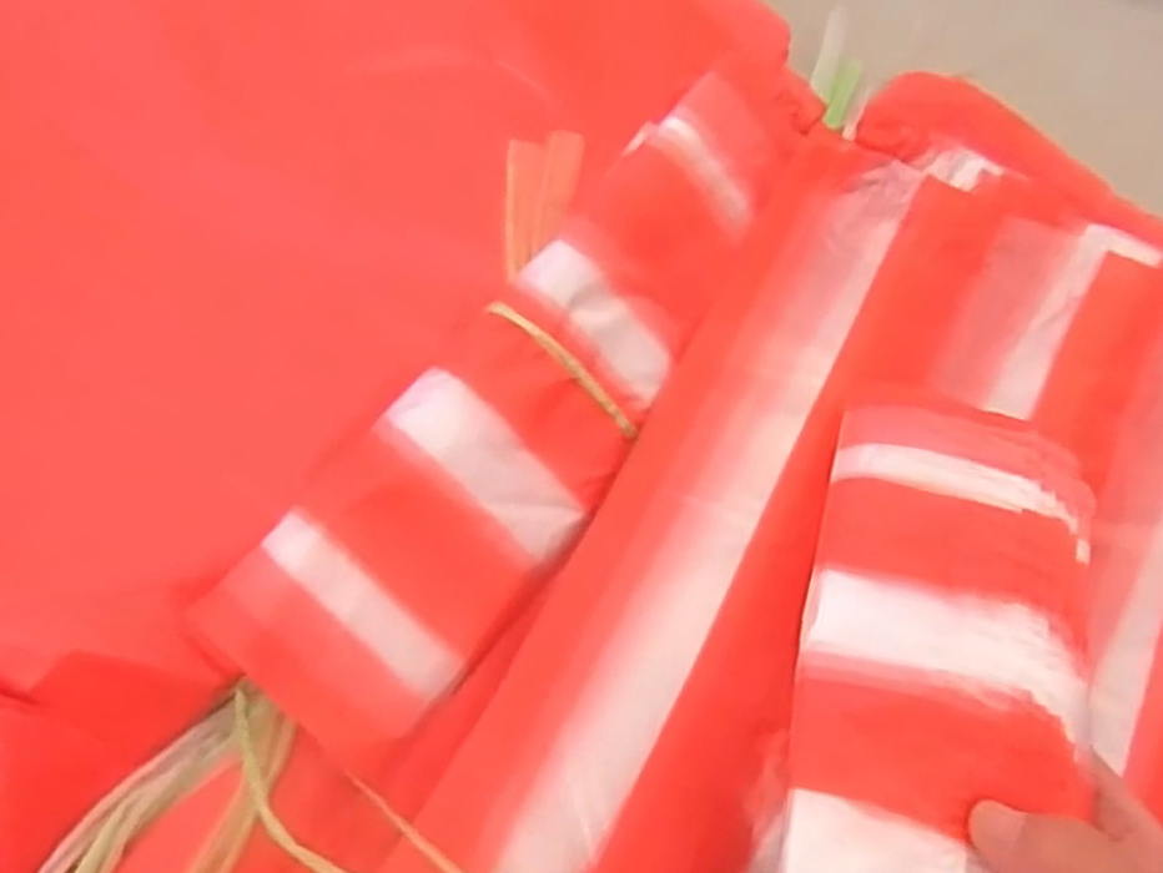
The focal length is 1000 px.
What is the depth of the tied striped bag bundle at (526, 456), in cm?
37.8
